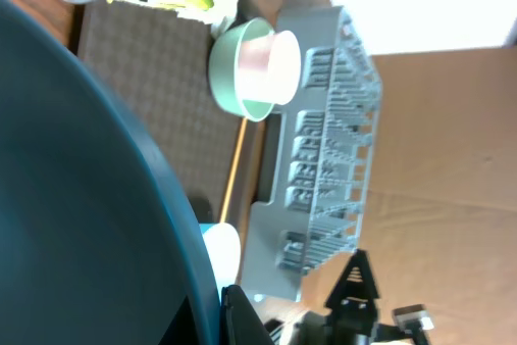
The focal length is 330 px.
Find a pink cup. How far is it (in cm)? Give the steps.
Pixel: (268, 54)
Endpoints: (264, 101), (273, 34)
Size in pixels = sqrt((273 - 264)^2 + (101 - 34)^2) = 68 px
Actual size ≈ 6.8 cm
Distance from the camera = focal length * actual size / size in pixels = 330 * 6.8 / 68 = 33.0 cm
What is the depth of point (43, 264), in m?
0.132
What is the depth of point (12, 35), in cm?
9.0
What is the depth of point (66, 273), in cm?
12.8
